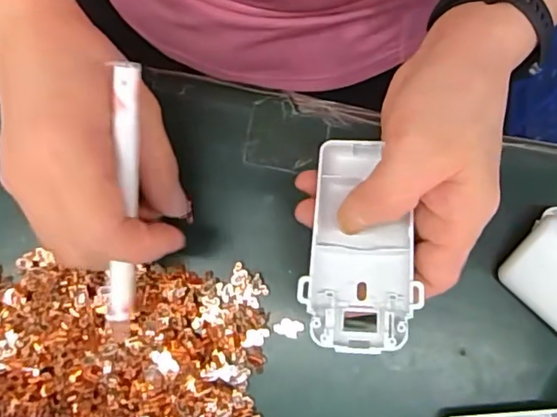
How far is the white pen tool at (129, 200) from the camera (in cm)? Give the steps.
Edge pixels: (128, 62), (120, 337)
Physical size parallel to the image plane ≈ 12.0 cm
Size in pixels = √((128 - 120)² + (337 - 62)²) = 275 px
Focal length ≈ 540 px
Distance from the camera = focal length × physical size / size in pixels = 540 × 12.0 / 275 = 23.6 cm
